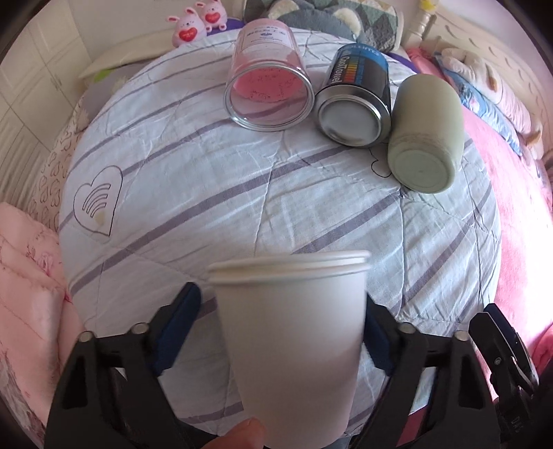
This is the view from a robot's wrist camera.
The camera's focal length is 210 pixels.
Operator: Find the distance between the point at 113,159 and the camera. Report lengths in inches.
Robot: Roughly 5.8 in
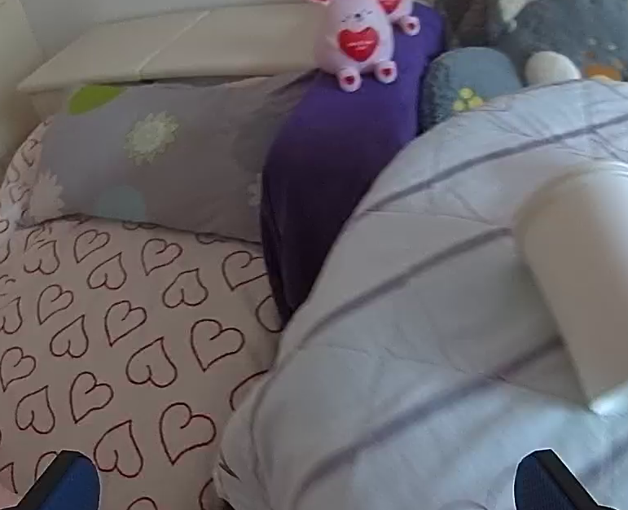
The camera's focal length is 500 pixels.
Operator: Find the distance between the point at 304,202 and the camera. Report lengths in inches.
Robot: Roughly 23.5 in
